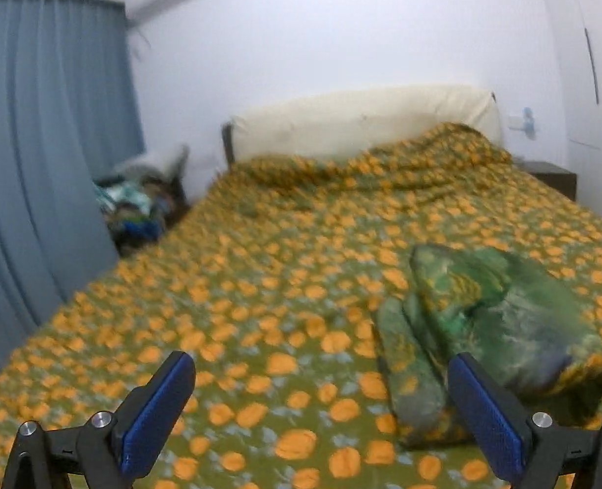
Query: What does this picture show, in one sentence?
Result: A bedroom with a large bed under a green and orange patterned cover, a crumpled green cloth lying on it, and two gripper fingers in the foreground.
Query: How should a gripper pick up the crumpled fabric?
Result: Pinch a raised fold gently and lift slowly so that it doesn't drag the bedding along.
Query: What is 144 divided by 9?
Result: 16
Query: distance from camera to the surface at (252, 324)? Measure in centimetres. A rough figure will do.
Result: 55
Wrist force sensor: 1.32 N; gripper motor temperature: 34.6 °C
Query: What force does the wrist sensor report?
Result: 1.32 N
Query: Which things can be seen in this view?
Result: Bed, headboard, patterned bedspread, crumpled cloth, curtain, pile of fabric, gripper fingers
